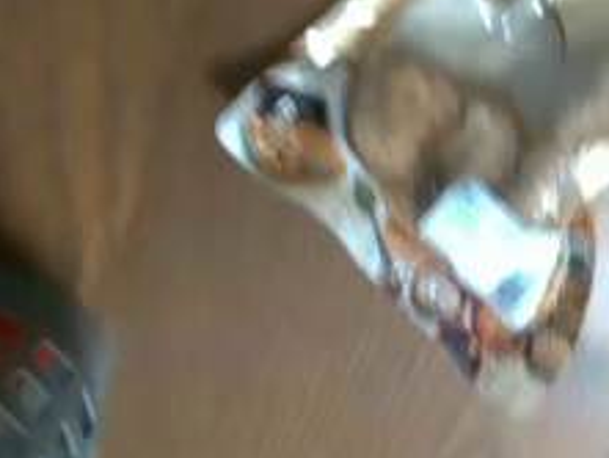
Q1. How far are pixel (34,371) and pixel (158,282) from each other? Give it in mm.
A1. 68 mm

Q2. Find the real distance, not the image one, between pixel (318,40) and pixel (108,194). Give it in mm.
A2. 116 mm

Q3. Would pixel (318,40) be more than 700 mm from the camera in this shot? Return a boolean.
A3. false

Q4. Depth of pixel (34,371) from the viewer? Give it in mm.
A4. 346 mm

